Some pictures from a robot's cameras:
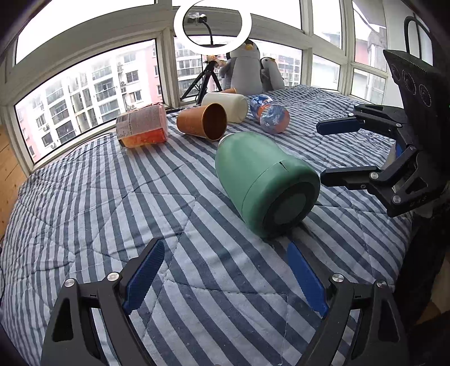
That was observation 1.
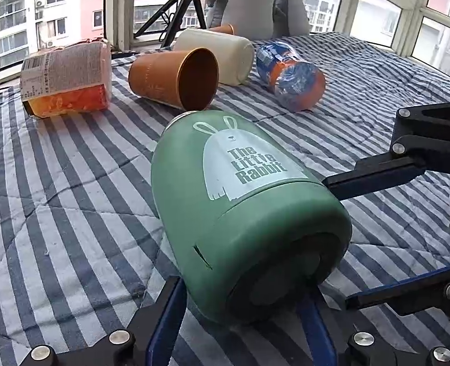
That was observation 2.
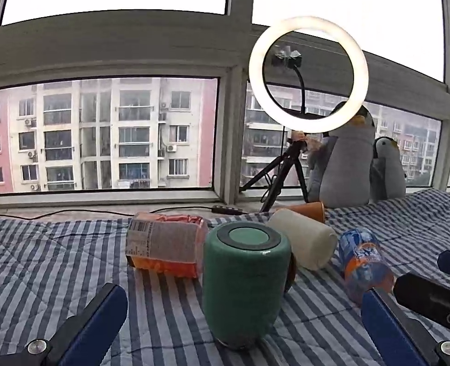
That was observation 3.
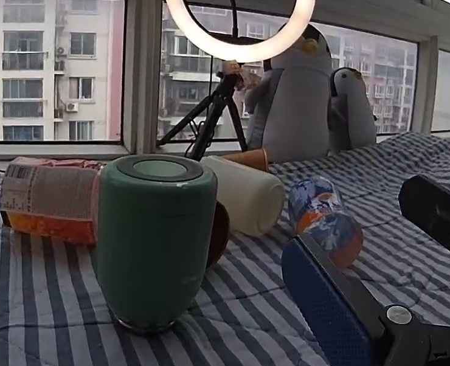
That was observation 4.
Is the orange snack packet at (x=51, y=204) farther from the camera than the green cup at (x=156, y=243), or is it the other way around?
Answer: The orange snack packet, it's more distant.
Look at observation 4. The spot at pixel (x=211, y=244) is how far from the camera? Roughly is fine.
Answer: Roughly 357 mm.
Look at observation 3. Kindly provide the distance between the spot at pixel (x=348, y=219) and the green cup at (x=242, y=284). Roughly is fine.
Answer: Looks like 468 mm.
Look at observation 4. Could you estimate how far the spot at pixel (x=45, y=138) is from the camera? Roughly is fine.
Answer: Roughly 659 mm from the viewpoint.
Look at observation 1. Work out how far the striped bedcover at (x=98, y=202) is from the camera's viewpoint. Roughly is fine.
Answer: Maybe 203 mm.
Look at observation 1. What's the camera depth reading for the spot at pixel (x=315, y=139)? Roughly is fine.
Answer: The depth is 320 mm.
